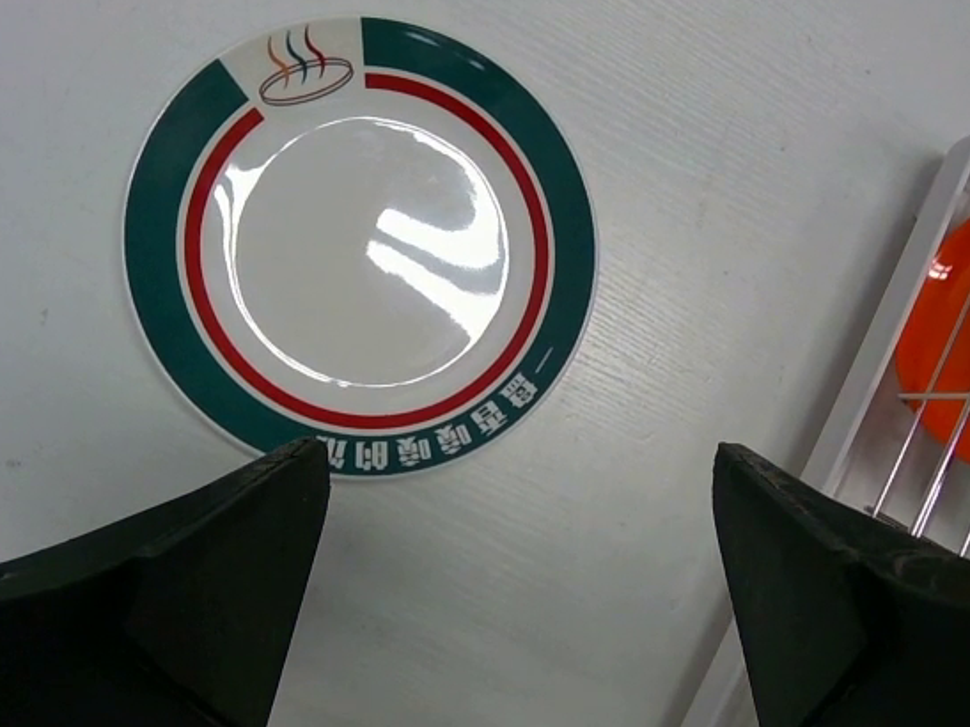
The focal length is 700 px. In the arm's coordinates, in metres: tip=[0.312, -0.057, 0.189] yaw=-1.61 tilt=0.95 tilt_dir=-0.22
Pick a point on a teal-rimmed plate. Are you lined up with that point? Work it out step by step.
Teal-rimmed plate: at (360, 240)
Where the gripper would land if lowered vertically: (442, 430)
Error right in the image ≈ -0.036 m
Error up in the image ≈ 0.086 m
Image right, in the arm's axes = (cos(yaw), sin(yaw)) = (cos(-1.61), sin(-1.61)) = (-0.039, -0.999)
Image up, in the arm's axes = (-sin(yaw), cos(yaw)) = (0.999, -0.039)
Move = error right × image right + error up × image up = -0.036 × (-0.039, -0.999) + 0.086 × (0.999, -0.039) = (0.087, 0.033) m
Goal = tip + move = (0.312, -0.057) + (0.087, 0.033) = (0.399, -0.024) m
Distance to move = √(0.087² + 0.033²) = 0.093 m
Lined up (within 0.02 m)? 0.093 ≥ 0.02, so no
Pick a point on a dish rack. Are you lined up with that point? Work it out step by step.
Dish rack: at (875, 399)
Where the gripper would land if lowered vertically: (442, 430)
Error right in the image ≈ 0.223 m
Error up in the image ≈ 0.015 m
Image right, in the arm's axes = (cos(yaw), sin(yaw)) = (cos(-1.61), sin(-1.61)) = (-0.039, -0.999)
Image up, in the arm's axes = (-sin(yaw), cos(yaw)) = (0.999, -0.039)
Move = error right × image right + error up × image up = 0.223 × (-0.039, -0.999) + 0.015 × (0.999, -0.039) = (0.006, -0.223) m
Goal = tip + move = (0.312, -0.057) + (0.006, -0.223) = (0.318, -0.280) m
Distance to move = √(0.006² + (-0.223)²) = 0.223 m
Lined up (within 0.02 m)? 0.223 ≥ 0.02, so no
